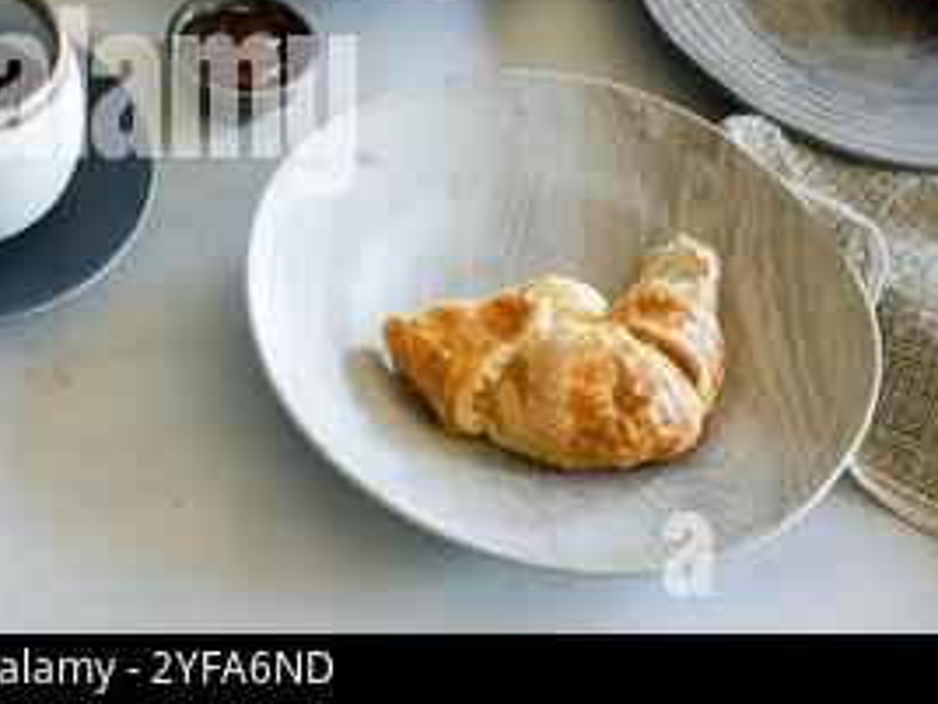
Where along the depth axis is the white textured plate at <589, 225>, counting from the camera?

1.174 m

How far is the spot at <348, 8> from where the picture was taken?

1.256 m

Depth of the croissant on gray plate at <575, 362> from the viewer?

1.073 m

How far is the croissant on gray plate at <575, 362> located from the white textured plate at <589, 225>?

0.112 m

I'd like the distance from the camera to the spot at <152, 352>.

1.130 m

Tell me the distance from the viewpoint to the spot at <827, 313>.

1.127 m

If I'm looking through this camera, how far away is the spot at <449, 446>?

1.091 m

